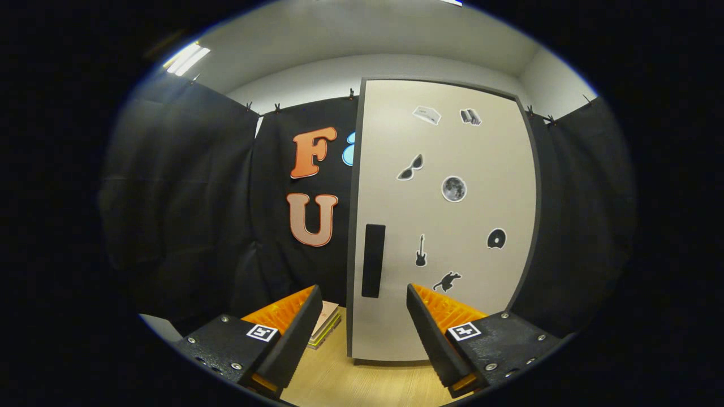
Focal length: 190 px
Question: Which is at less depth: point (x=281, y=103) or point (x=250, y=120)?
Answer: point (x=250, y=120)

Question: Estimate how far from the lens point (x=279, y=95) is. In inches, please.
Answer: 45.4 inches

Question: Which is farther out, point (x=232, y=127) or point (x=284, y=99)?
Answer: point (x=284, y=99)

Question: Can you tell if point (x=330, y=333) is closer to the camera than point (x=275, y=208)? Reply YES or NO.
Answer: YES

